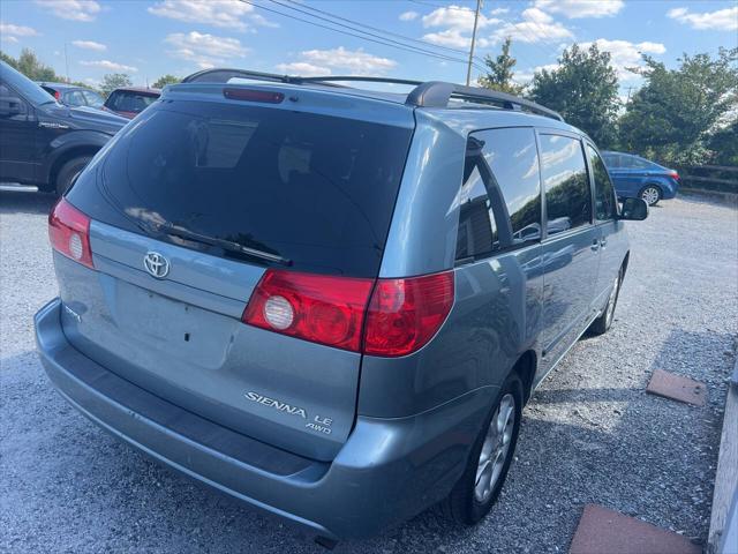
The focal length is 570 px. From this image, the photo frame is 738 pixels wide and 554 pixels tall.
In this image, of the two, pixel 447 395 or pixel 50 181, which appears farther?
pixel 50 181

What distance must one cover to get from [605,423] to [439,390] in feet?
7.54

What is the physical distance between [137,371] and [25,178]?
22.4 ft

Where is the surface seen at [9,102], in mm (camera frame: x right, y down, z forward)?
(-4701, -2286, 7516)

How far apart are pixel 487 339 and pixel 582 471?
1.47m

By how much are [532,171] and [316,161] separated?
1269 mm

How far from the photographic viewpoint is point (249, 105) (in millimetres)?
2225

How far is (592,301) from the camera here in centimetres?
416

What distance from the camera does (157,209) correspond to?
2133 millimetres

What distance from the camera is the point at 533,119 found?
3072 mm

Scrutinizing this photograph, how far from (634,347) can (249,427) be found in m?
4.27

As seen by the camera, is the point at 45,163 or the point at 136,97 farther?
the point at 136,97

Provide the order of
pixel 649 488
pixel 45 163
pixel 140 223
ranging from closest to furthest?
pixel 140 223 < pixel 649 488 < pixel 45 163

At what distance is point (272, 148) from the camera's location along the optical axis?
6.91 feet

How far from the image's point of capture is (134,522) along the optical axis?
2.45 m

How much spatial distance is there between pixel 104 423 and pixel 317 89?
156 cm

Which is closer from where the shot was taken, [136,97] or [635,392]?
[635,392]

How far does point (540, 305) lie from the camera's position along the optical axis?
9.11 ft

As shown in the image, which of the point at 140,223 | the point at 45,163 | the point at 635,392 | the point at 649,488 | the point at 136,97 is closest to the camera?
the point at 140,223

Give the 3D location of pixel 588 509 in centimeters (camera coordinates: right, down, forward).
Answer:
(108, 114, 281)

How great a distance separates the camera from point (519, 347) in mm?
2545

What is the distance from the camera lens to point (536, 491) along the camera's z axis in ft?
9.70

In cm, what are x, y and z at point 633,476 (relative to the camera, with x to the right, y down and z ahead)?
(146, 109, 316)
